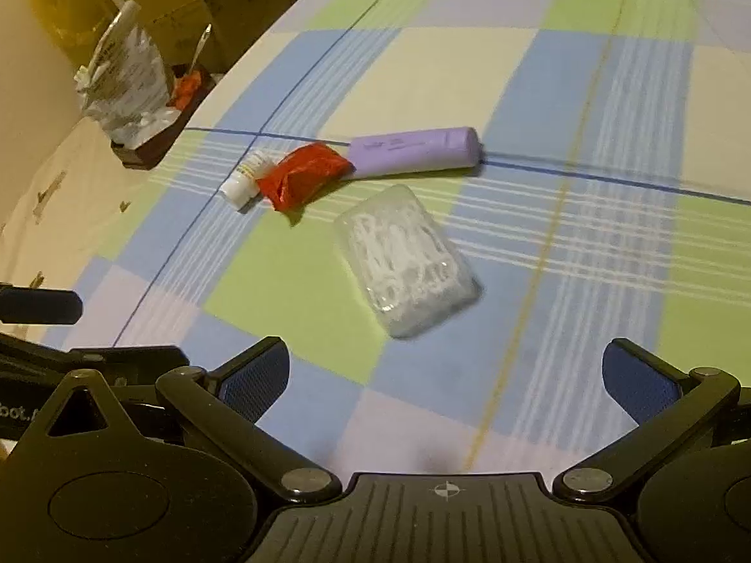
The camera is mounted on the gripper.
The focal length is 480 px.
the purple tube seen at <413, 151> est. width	3 centimeters.
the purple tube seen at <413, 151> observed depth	34 centimeters.
